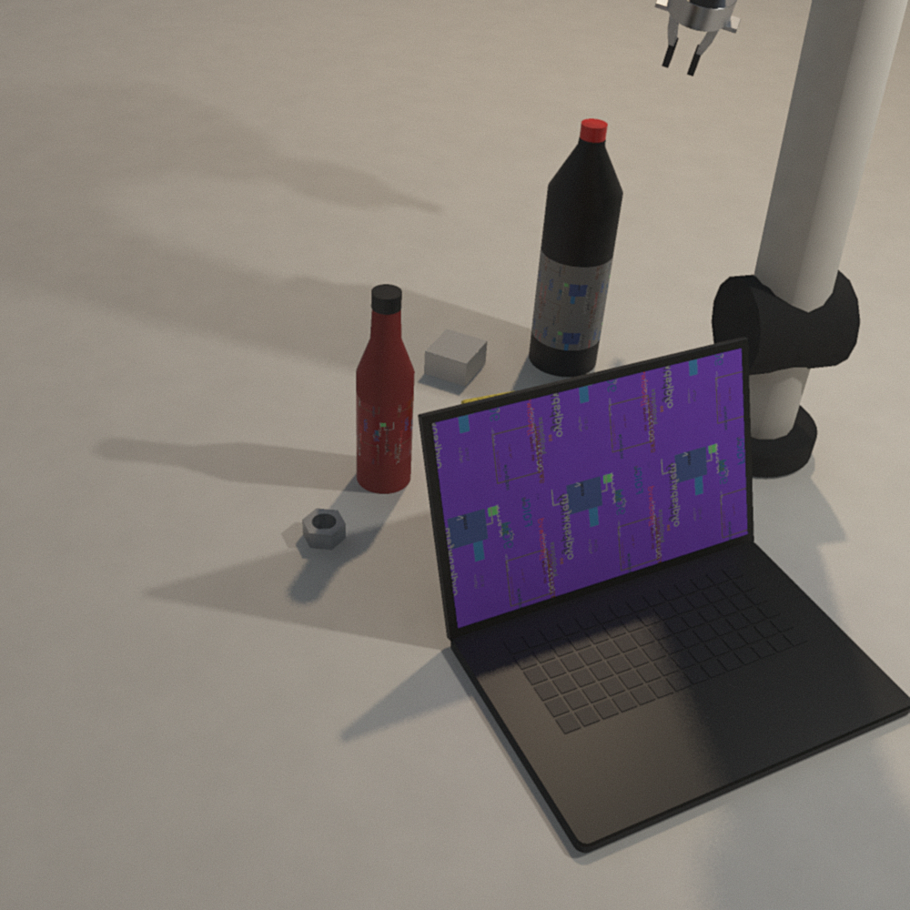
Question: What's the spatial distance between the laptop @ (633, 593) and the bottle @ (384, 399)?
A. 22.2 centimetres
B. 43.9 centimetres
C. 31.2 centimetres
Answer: C.

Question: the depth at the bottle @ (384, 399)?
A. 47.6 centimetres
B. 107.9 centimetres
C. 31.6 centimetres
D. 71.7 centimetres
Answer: B.

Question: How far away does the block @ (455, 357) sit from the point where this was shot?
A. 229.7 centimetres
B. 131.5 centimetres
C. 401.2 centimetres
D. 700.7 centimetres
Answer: B.

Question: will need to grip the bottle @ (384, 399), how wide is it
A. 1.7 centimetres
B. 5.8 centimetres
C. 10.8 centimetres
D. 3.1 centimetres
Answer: B.

